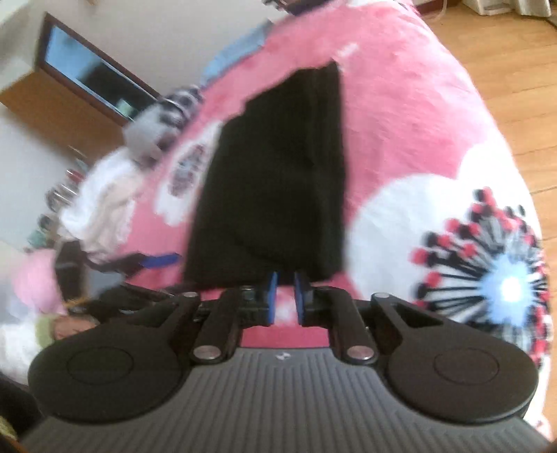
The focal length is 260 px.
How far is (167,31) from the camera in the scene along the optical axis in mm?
1382

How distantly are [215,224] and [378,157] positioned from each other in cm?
20.5

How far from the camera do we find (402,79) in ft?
0.76

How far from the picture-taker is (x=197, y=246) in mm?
332

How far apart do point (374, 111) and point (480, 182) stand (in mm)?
133

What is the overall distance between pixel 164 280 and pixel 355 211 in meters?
0.32

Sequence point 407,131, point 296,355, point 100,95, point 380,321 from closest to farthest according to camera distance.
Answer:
point 296,355
point 380,321
point 407,131
point 100,95

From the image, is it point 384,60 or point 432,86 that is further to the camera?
point 384,60

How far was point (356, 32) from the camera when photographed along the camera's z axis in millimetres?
331

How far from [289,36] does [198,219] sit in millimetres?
496

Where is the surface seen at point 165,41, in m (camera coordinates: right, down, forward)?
(-0.869, -1.307, 1.464)

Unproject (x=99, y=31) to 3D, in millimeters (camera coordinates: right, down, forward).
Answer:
(-1487, -1514, 1289)

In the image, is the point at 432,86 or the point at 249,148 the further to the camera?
the point at 249,148

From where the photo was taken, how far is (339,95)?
0.910 feet

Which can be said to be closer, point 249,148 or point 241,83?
point 249,148

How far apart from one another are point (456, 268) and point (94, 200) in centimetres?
83.5

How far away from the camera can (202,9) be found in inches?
48.53

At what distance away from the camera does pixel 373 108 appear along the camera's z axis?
0.24 metres

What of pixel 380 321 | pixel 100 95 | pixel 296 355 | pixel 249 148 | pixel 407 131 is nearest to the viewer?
pixel 296 355

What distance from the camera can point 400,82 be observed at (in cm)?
23.2

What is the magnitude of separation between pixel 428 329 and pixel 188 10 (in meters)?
1.95

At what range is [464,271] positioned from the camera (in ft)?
0.44

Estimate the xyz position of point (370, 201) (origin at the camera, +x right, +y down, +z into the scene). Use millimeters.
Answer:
(71, -14, 204)
